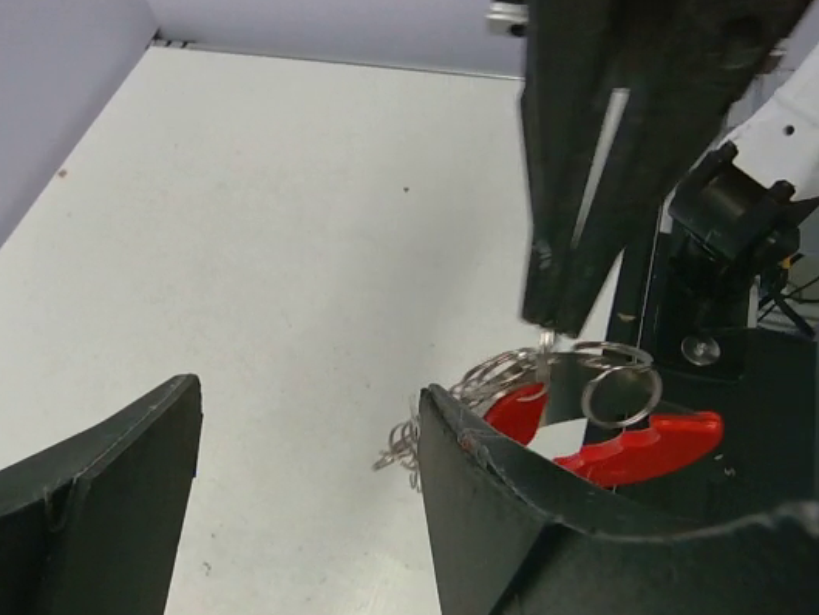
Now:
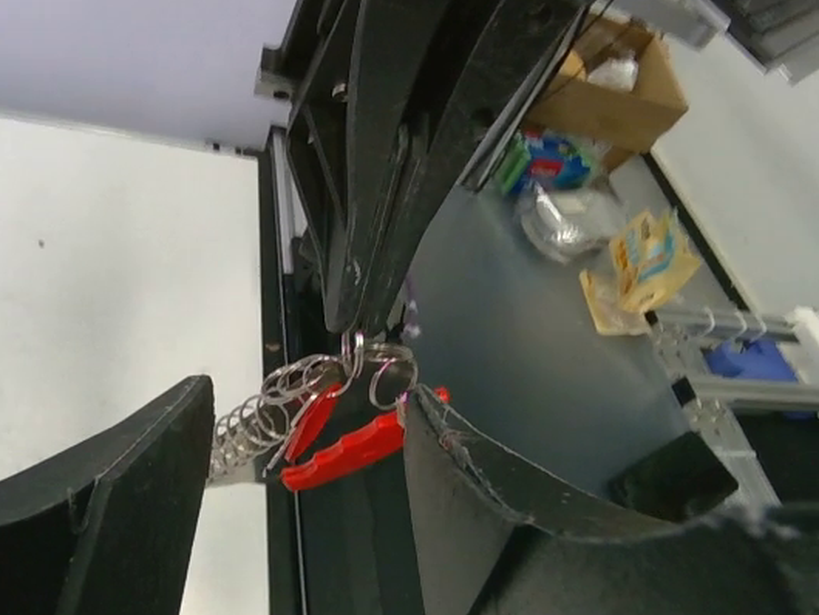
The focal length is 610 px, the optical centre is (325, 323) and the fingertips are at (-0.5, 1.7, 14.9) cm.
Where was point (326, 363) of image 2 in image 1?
[523, 360]
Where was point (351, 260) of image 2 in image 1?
[537, 238]
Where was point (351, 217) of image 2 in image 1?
[537, 183]
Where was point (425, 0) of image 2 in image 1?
out of view
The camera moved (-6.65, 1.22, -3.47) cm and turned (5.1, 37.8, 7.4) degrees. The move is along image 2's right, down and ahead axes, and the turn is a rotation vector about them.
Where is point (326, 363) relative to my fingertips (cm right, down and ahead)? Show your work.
Same point in image 1: (523, 360)
Lens distortion: small
Without the rotation = (523, 360) rotated by (-5.1, -37.8, -7.4) degrees = (113, 418)
Disparity in x = 113 − 326 = -213 px
Pixels from centre = 113 − 325 = -212 px
Depth = (focal length × move right − pixels from centre × move ahead) / disparity = (610 × (-6.65) − (-212) × (-3.47)) / (-213) = (-4056.5 − 735.64) / (-213) = -4792.14 / (-213) = 22.5 cm
Right of the camera = (x − centre x) × depth / focal length = (326 − 325) × 22.5 / 610 = 0.0 cm
Down from the camera = (y − centre y) × depth / focal length = (363 − 323) × 22.5 / 610 = 1.5 cm
Offset = (right, down, depth) − fingertips = (0.0, 1.5, 22.5) − (-0.5, 1.7, 14.9) = (0.5, -0.2, 7.6) cm
Between the fingers? no
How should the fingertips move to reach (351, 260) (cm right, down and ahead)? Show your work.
Same point in image 1: (537, 238)
Lens distortion: small
Without the rotation = (537, 238) rotated by (-5.1, -37.8, -7.4) degrees = (111, 295)
Disparity in x = 111 − 351 = -240 px
Pixels from centre = 111 − 325 = -214 px
Depth = (focal length × move right − pixels from centre × move ahead) / disparity = (610 × (-6.65) − (-214) × (-3.47)) / (-240) = (-4056.5 − 742.58) / (-240) = -4799.08 / (-240) = 20.0 cm
Right of the camera = (x − centre x) × depth / focal length = (351 − 325) × 20.0 / 610 = 0.9 cm
Down from the camera = (y − centre y) × depth / focal length = (260 − 323) × 20.0 / 610 = -2.1 cm
Offset = (right, down, depth) − fingertips = (0.9, -2.1, 20.0) − (-0.5, 1.7, 14.9) = (1.4, -3.8, 5.1) cm
Between the fingers? no
